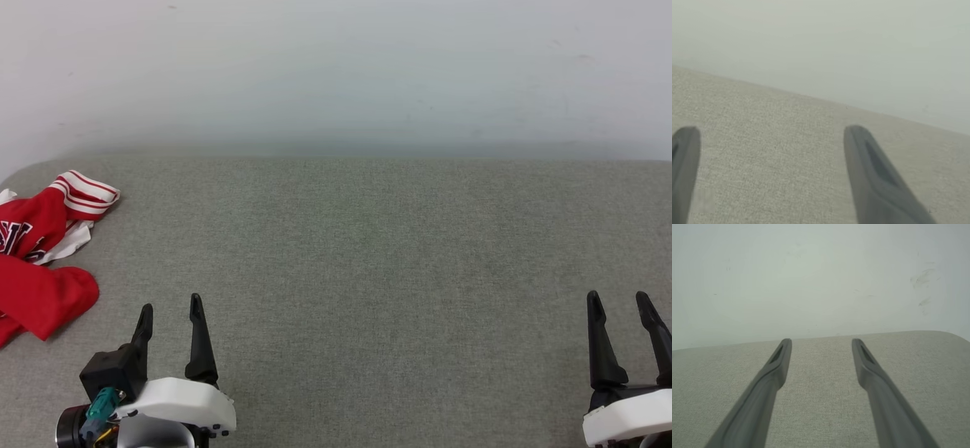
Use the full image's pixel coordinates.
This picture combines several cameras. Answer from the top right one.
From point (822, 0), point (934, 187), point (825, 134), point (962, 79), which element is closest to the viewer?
point (934, 187)

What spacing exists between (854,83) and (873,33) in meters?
0.099

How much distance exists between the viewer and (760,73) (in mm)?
676

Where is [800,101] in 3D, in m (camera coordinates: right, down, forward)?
(-0.028, -0.013, 0.464)

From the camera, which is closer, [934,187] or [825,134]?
[934,187]

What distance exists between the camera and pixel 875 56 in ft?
2.143

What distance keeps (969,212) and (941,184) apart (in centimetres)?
3.8

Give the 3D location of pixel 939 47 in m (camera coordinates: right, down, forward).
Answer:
(0.200, -0.111, 0.642)

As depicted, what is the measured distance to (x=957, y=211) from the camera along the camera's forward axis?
1.116 ft

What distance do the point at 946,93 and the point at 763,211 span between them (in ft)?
1.637

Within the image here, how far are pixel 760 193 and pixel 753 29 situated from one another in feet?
1.347

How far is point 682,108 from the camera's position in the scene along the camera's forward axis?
376 millimetres

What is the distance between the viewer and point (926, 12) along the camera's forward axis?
615 millimetres

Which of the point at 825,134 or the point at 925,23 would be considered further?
the point at 925,23

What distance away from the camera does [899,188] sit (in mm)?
83

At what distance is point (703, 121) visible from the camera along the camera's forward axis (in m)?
0.364

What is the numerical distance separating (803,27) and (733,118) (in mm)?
299

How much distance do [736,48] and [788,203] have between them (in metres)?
0.429

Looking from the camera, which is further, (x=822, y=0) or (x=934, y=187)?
(x=822, y=0)

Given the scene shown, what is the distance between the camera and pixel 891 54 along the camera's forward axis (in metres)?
0.651

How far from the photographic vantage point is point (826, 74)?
2.209 ft

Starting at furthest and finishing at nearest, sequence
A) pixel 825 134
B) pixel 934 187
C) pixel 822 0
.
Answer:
1. pixel 822 0
2. pixel 825 134
3. pixel 934 187

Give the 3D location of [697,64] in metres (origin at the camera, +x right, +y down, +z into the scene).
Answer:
(-0.238, -0.091, 0.670)
